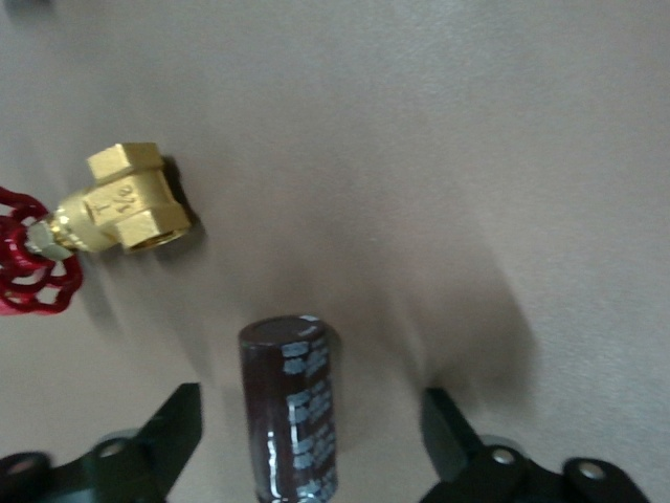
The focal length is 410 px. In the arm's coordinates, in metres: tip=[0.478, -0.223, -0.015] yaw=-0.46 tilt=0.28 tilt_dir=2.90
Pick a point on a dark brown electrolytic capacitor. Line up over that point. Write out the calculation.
Dark brown electrolytic capacitor: pixel (291, 405)
Where the gripper would land: (312, 409)
Gap right in the picture ≈ 0.005 m (measured parallel to the ground, though from here the point appears left of the landing spot)
Gap up in the picture ≈ 0.021 m
Picture right, in the arm's axes = (cos(yaw), sin(yaw)) = (cos(-0.46), sin(-0.46)) = (0.896, -0.444)
Picture up, in the arm's axes = (-sin(yaw), cos(yaw)) = (0.444, 0.896)
Move = gap right · picture right + gap up · picture up = 0.005 · (0.896, -0.444) + 0.021 · (0.444, 0.896) = (0.014, 0.017) m
Goal = tip + move = (0.478, -0.223) + (0.014, 0.017) = (0.492, -0.206) m
Length of the move = √(0.014² + 0.017²) = 0.022 m
Lined up before the move (within 0.02 m)? 0.022 ≥ 0.02, so no
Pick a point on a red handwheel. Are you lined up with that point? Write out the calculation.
Red handwheel: pixel (27, 267)
Where the gripper would land: (312, 409)
Gap right in the picture ≈ -0.098 m
Gap up in the picture ≈ 0.062 m
Picture right, in the arm's axes = (cos(yaw), sin(yaw)) = (cos(-0.46), sin(-0.46)) = (0.896, -0.444)
Picture up, in the arm's axes = (-sin(yaw), cos(yaw)) = (0.444, 0.896)
Move = gap right · picture right + gap up · picture up = -0.098 · (0.896, -0.444) + 0.062 · (0.444, 0.896) = (-0.060, 0.099) m
Goal = tip + move = (0.478, -0.223) + (-0.060, 0.099) = (0.418, -0.124) m
Length of the move = √((-0.060)² + 0.099²) = 0.116 m
Lined up (within 0.02 m)? 0.116 ≥ 0.02, so no
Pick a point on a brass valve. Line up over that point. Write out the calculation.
Brass valve: pixel (125, 200)
Where the gripper would land: (312, 409)
Gap right in the picture ≈ -0.054 m
Gap up in the picture ≈ 0.086 m
Picture right, in the arm's axes = (cos(yaw), sin(yaw)) = (cos(-0.46), sin(-0.46)) = (0.896, -0.444)
Picture up, in the arm's axes = (-sin(yaw), cos(yaw)) = (0.444, 0.896)
Move = gap right · picture right + gap up · picture up = -0.054 · (0.896, -0.444) + 0.086 · (0.444, 0.896) = (-0.010, 0.101) m
Goal = tip + move = (0.478, -0.223) + (-0.010, 0.101) = (0.468, -0.122) m
Length of the move = √((-0.010)² + 0.101²) = 0.101 m
Lined up before the move (within 0.02 m)? 0.101 ≥ 0.02, so no
